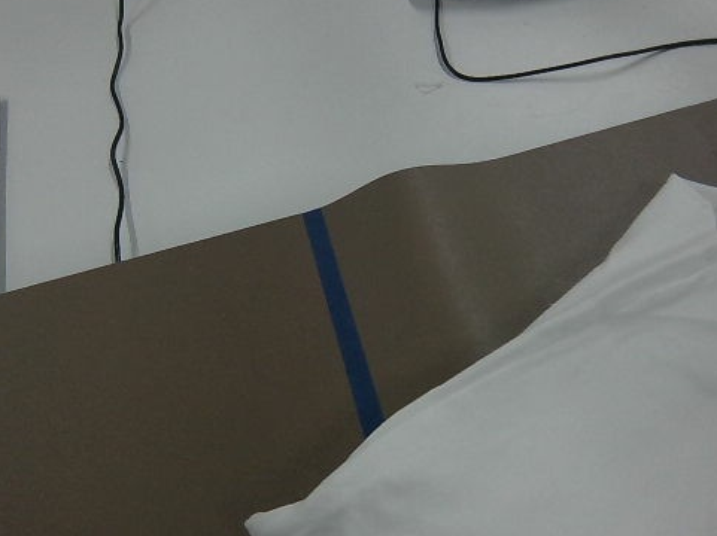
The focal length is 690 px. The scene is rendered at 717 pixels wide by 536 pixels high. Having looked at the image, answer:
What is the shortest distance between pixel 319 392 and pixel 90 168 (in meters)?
0.334

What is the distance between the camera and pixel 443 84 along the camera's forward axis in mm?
551

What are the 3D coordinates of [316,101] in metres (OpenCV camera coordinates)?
(-0.033, -0.132, 0.555)

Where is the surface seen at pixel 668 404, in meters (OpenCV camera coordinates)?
(0.127, 0.056, 0.284)

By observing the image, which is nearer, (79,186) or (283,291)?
(283,291)

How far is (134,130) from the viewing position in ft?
1.836

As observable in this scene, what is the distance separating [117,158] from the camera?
54.4 centimetres

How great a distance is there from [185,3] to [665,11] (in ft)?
1.360

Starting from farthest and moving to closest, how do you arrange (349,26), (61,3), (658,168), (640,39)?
(61,3) → (349,26) → (640,39) → (658,168)

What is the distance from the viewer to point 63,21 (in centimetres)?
64.7

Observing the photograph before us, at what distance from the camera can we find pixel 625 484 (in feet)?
0.878

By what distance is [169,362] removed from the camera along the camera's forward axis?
0.318m

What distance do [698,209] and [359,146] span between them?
0.259 m

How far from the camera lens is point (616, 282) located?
0.314 meters

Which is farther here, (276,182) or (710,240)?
(276,182)

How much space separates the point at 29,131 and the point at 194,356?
0.354 m

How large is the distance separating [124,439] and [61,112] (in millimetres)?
376

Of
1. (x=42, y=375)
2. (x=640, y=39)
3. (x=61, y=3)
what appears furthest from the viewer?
(x=61, y=3)

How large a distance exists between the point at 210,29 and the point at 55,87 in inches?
5.63

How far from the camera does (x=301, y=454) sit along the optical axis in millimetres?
288

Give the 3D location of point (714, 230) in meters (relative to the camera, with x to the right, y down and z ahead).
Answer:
(0.165, -0.018, 0.325)

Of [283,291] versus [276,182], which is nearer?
[283,291]

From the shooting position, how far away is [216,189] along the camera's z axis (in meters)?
0.516
